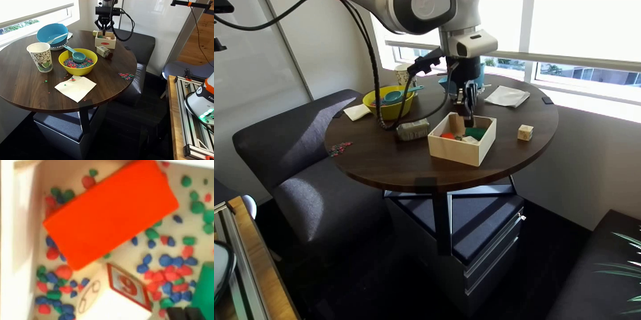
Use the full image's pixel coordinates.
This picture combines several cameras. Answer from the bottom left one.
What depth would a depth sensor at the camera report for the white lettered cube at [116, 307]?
Its depth is about 19.7 cm.

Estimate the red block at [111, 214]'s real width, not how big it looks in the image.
Roughly 3.1 cm.

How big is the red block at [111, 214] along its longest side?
Around 6.0 cm long.

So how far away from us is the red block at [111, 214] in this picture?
Approximately 17.0 cm.

